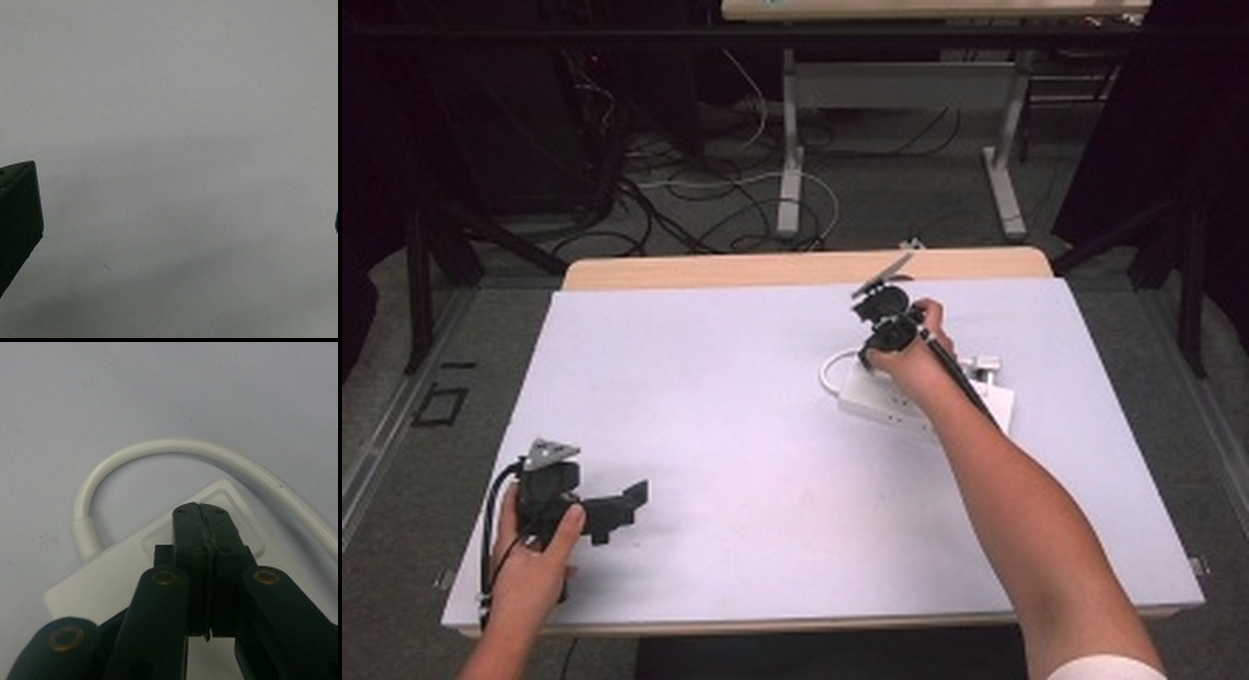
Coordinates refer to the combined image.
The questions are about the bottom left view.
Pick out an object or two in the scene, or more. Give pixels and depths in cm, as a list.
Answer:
- white power strip [116, 570]: 11.5 cm

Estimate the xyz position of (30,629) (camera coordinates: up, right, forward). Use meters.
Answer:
(-0.053, -0.062, 0.137)

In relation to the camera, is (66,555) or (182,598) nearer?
(182,598)

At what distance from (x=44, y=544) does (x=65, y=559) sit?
0.013 metres

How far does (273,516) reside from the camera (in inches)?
5.54

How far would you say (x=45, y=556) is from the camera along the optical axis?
0.143m

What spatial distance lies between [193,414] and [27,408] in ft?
0.280

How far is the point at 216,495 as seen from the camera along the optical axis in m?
0.116

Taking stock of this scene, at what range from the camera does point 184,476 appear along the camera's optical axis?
0.145 metres

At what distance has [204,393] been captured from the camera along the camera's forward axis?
15.2 cm

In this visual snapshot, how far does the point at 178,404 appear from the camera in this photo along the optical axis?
5.98 inches

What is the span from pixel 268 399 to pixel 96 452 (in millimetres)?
88

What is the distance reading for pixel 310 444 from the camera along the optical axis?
0.473 feet

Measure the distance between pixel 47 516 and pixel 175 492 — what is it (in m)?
0.062

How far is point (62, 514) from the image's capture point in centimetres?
14.6

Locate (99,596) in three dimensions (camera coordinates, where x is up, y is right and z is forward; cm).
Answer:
(-3.1, -2.6, 11.3)

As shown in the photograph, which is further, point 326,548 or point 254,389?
point 254,389

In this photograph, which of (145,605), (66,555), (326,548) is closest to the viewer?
(145,605)
